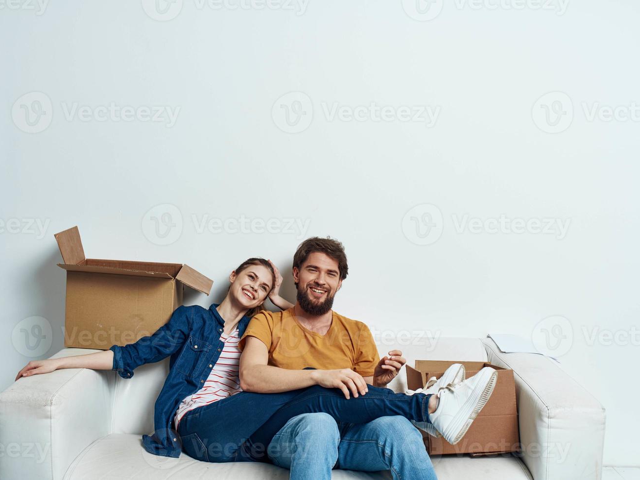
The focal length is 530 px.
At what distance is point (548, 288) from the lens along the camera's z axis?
2.32 meters

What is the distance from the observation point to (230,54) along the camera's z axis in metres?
2.30

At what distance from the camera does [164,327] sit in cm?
199

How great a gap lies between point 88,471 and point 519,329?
5.81 feet

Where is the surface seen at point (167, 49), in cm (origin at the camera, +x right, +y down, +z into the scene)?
(-67, -83, 230)

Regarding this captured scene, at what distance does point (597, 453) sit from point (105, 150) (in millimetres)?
2187

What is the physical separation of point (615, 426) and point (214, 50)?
2414 mm

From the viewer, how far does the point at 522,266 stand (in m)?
2.32

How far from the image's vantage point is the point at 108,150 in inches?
90.9

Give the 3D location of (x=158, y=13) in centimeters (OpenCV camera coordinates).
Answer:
(-71, -99, 230)

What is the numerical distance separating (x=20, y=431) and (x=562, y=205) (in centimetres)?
221

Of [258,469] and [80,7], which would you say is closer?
[258,469]

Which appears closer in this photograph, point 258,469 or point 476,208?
point 258,469

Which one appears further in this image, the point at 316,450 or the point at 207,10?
the point at 207,10

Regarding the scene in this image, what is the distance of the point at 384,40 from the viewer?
2.30m

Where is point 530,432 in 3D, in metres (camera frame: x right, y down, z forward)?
(0.67, 0.62, 1.70)

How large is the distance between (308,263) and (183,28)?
1.18 meters

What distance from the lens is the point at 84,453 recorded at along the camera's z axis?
1.73m

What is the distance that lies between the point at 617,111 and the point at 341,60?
3.99 feet

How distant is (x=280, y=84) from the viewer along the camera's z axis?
2297 mm

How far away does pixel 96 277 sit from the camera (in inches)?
78.5
